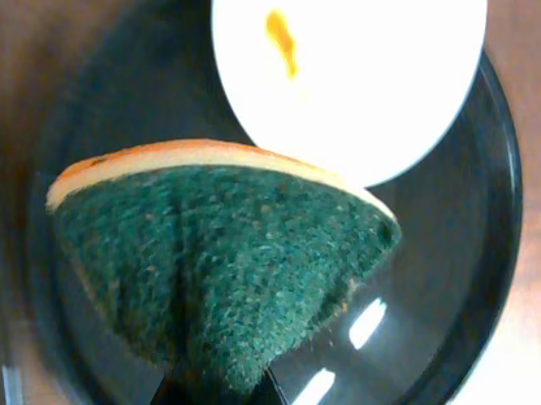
Input: Where along the depth axis is the sponge near (223,265), counting from the camera in inches?
Output: Looks like 2.6 inches.
Input: Where along the depth axis is the spot at (20,316), counting from the camera in inches?
Output: Looks like 8.4 inches.
Input: Where along the depth axis is the spot at (516,322), counting from the camera in inches?
Output: Looks like 16.1 inches.
Input: Where along the depth axis is the spot at (363,334), counting from the camera in inches?
Output: Looks like 12.8 inches.
Input: Where along the depth axis is the spot at (263,240), counting from the camera in inches?
Output: Looks like 2.8 inches.
Input: Where along the depth axis is the spot at (533,209), counting from the camera in inches?
Output: Looks like 15.9 inches.
Input: Any idea how far the spot at (225,404) is from the sponge near (223,265) in inches?
Output: Somewhere around 0.8 inches.
